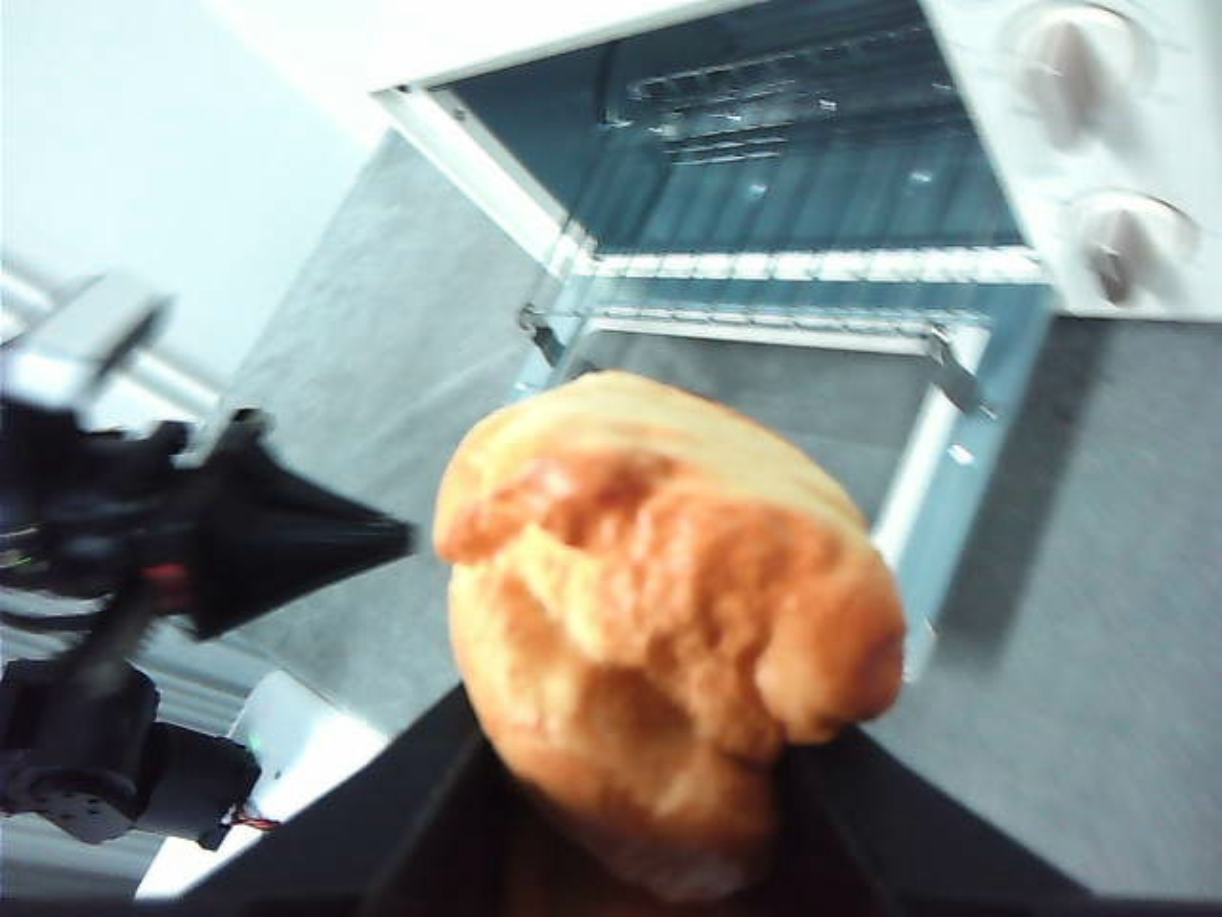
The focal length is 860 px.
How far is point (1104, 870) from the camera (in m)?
0.276
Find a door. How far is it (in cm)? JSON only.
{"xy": [946, 497], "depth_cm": 32.1}
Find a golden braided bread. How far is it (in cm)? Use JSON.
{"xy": [657, 610], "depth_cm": 7.8}
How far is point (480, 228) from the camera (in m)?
0.717
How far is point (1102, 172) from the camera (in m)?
0.268
